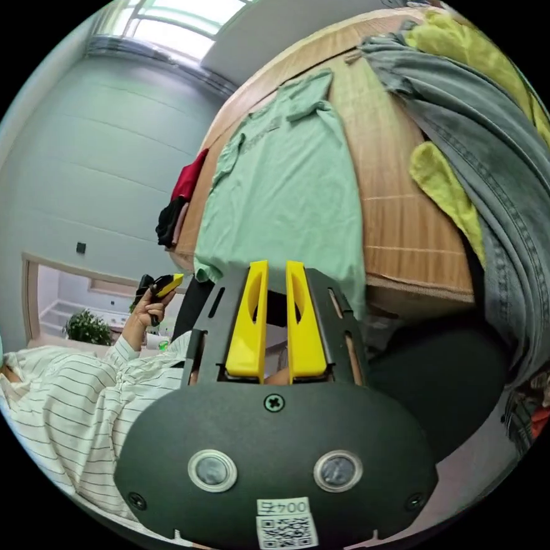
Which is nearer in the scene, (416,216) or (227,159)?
(416,216)

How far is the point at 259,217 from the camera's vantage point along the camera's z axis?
0.403m

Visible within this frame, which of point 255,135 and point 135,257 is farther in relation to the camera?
point 135,257

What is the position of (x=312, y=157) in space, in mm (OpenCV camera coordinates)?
(79, -251, 318)

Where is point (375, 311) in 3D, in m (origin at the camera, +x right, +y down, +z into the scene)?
(0.178, 0.066, 0.275)

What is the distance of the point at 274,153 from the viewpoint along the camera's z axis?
42.2cm

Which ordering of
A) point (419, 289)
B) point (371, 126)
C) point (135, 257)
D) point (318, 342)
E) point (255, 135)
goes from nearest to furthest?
point (318, 342), point (419, 289), point (371, 126), point (255, 135), point (135, 257)

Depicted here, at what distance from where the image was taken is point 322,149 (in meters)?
0.303

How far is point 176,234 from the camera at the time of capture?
102.9 cm

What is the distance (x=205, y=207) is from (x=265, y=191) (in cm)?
41.1

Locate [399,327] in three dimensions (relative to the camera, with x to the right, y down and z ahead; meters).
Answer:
(0.247, 0.108, 0.286)

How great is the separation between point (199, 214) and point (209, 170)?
315 mm

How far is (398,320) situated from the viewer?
26.6 cm

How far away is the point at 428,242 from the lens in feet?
0.529

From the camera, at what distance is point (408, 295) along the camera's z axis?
18.0 centimetres

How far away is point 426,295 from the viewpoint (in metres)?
0.156

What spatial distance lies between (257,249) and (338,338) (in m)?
0.331

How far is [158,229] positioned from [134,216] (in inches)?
36.28

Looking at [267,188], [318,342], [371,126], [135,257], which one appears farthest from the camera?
[135,257]

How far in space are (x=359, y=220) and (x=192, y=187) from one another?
120.2 cm

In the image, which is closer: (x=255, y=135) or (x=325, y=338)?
(x=325, y=338)

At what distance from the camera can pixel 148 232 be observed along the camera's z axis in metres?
1.705

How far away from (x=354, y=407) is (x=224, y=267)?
475 millimetres
